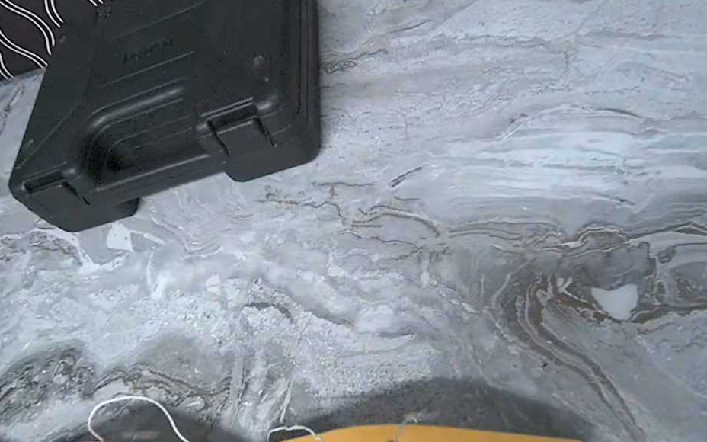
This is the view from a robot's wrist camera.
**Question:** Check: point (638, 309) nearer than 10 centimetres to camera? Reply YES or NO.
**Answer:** NO

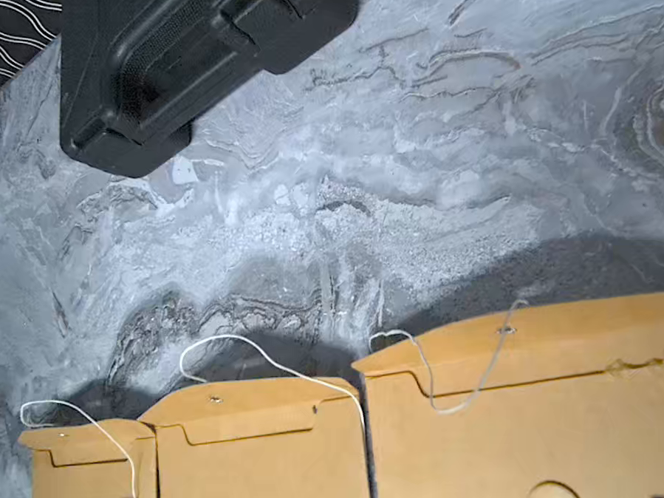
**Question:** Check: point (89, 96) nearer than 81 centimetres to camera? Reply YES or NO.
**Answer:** YES

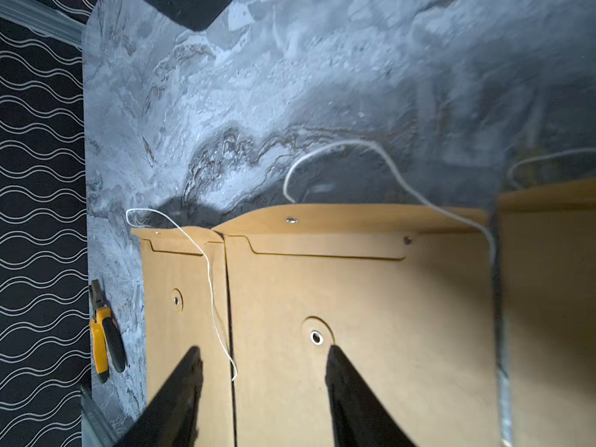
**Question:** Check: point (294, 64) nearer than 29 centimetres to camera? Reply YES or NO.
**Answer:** YES

